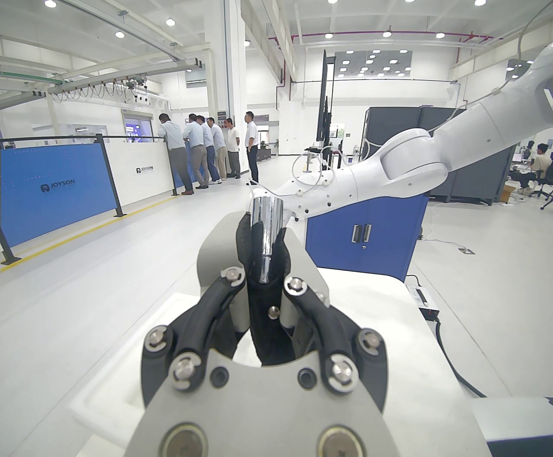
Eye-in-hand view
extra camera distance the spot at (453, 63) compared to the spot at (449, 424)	506 centimetres
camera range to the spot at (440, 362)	40 centimetres
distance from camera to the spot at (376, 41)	543 centimetres
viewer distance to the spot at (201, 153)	443 centimetres
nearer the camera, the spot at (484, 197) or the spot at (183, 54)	the spot at (484, 197)
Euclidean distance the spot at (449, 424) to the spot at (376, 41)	819 centimetres
